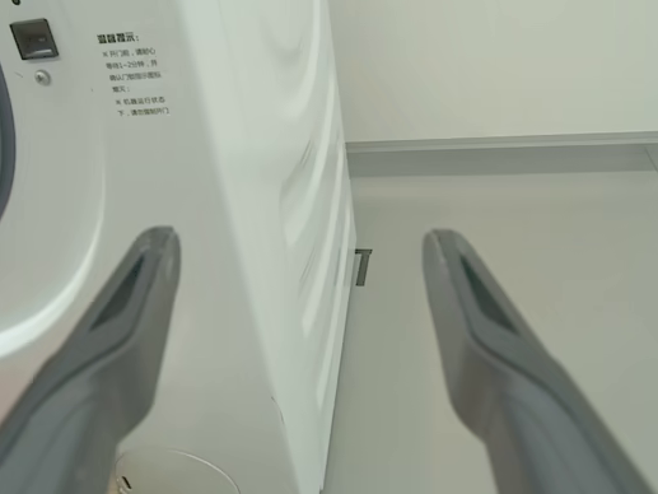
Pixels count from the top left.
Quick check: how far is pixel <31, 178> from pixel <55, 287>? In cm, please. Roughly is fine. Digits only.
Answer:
8
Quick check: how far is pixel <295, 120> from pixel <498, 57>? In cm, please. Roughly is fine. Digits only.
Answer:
48
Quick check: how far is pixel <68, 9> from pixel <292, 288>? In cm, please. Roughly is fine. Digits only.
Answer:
26
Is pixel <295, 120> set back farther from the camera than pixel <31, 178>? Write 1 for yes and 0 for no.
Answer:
1
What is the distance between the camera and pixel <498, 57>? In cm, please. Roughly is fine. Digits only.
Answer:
88
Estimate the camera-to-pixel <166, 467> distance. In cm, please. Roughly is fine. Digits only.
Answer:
50
